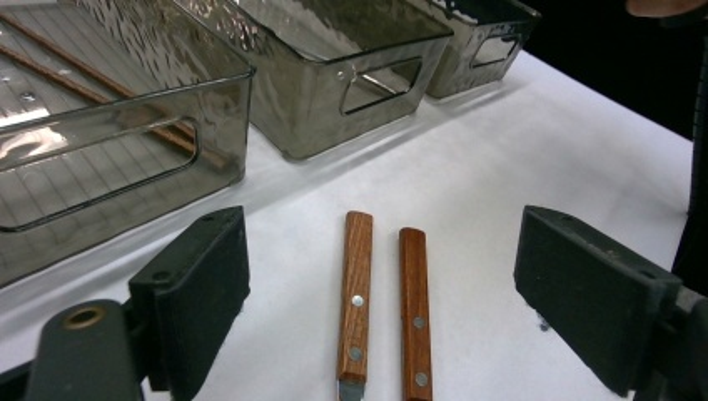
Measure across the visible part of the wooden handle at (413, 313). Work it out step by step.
True size ≈ 1.4 cm
Opposite edges: (401, 314), (427, 313)
Size in the image = sqrt((427 - 401)^2 + (314 - 313)^2) = 26 px
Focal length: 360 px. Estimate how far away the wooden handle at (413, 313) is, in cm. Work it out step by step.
Depth = focal length * true size / size in the image = 360 * 1.4 / 26 = 19.4 cm
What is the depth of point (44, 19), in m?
0.285
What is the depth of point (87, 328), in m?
0.058
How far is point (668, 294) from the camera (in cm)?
6.3
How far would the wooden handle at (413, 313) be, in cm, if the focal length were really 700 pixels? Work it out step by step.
Depth = focal length * true size / size in the image = 700 * 1.4 / 26 = 37.7 cm
